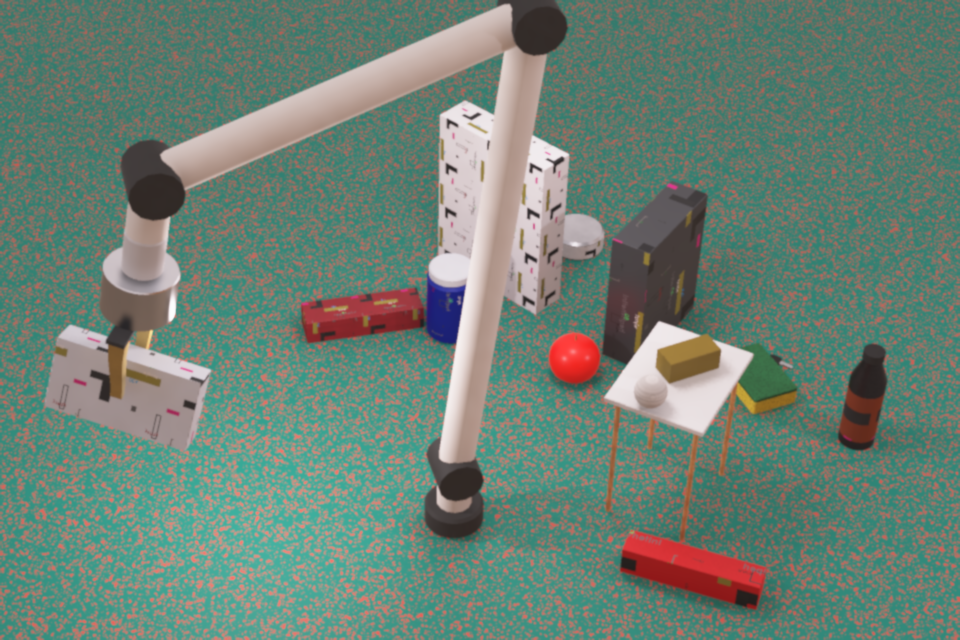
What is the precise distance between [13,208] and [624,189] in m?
1.003

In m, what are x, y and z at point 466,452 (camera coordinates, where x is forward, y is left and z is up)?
(2.293, 0.017, -0.169)

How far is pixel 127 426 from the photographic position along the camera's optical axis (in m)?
2.099

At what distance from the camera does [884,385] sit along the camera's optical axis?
2454mm

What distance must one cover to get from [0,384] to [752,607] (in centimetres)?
111.3

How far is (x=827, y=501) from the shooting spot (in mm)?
2441

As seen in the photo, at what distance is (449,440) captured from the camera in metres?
2.285

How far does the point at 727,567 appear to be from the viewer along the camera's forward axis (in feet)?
7.497

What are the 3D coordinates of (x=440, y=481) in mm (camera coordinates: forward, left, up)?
(2301, 51, -207)

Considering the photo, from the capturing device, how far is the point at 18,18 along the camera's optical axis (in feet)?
11.076

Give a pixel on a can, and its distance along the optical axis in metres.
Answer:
[582,237], 2.831 metres

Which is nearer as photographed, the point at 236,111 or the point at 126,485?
the point at 126,485

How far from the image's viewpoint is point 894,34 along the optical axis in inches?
134.33

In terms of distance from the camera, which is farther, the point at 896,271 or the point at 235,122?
the point at 896,271

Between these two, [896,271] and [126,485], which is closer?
[126,485]

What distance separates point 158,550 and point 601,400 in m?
0.670

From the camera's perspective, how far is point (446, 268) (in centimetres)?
261.7

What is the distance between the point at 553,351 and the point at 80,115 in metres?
1.046
